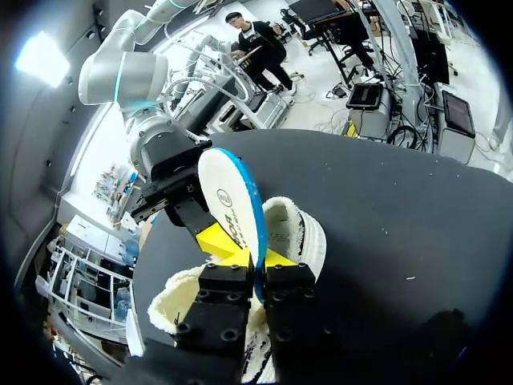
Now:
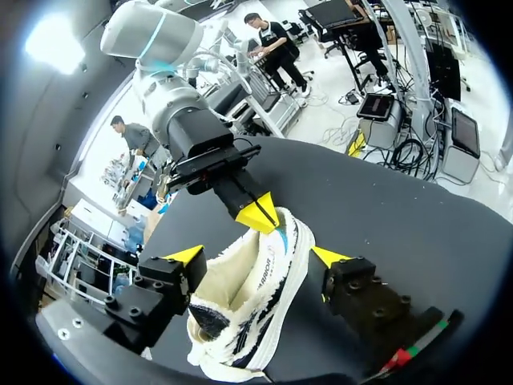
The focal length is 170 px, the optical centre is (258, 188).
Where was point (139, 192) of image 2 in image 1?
[132, 204]
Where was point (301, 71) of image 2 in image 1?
[286, 71]
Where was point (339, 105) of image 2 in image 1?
[327, 100]
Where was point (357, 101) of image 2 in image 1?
[344, 94]
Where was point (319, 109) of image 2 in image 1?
[307, 105]
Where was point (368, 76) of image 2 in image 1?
[354, 68]
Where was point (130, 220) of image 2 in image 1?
[125, 233]
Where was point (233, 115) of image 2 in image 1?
[221, 119]
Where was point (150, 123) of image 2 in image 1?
moved
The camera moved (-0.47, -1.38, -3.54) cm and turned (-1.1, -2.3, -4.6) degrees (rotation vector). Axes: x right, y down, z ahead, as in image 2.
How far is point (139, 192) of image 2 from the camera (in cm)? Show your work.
In image 1: (132, 204)
Lens distortion: too large to triangulate
Depth ~ 345.8 cm
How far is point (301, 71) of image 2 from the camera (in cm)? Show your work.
In image 1: (286, 71)
Lens distortion: too large to triangulate
Depth ~ 248.8 cm
